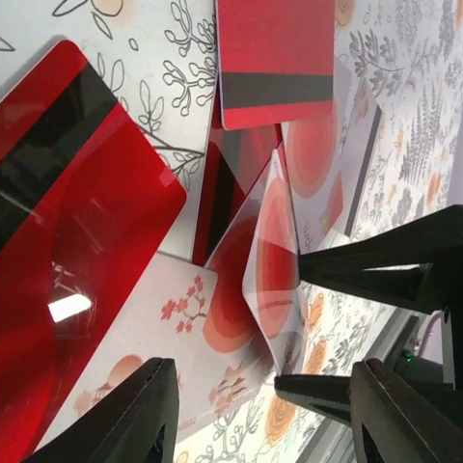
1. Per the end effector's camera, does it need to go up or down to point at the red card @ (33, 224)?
Up
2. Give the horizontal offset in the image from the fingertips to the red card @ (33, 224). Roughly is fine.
Left by 5 centimetres
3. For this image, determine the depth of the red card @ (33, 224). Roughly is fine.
Roughly 9 centimetres
